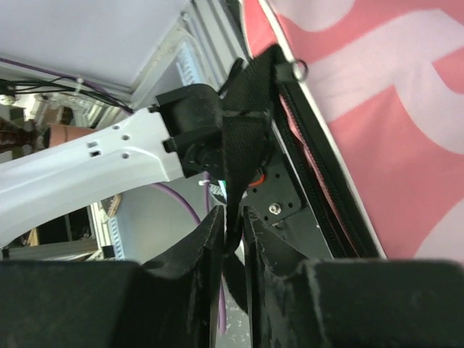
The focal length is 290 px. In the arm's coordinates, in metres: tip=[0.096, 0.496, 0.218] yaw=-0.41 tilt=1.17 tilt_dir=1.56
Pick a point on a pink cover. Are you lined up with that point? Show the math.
Pink cover: pixel (384, 59)
Going straight down, the gripper lands at: (365, 213)
Offset right in the image ~ 0.073 m
Offset up in the image ~ 0.067 m
Image right, in the arm's axes = (cos(yaw), sin(yaw)) = (cos(-0.41), sin(-0.41)) = (0.917, -0.399)
Image up, in the arm's axes = (-sin(yaw), cos(yaw)) = (0.399, 0.917)
Move = offset right * image right + offset up * image up = 0.073 * (0.917, -0.399) + 0.067 * (0.399, 0.917) = (0.094, 0.032) m
New position = tip + move = (0.096, 0.496) + (0.094, 0.032) = (0.190, 0.528) m
Length of the move = sqrt(0.094**2 + 0.032**2) = 0.099 m
Lined up (within 0.02 m)? 0.099 >= 0.02, so no
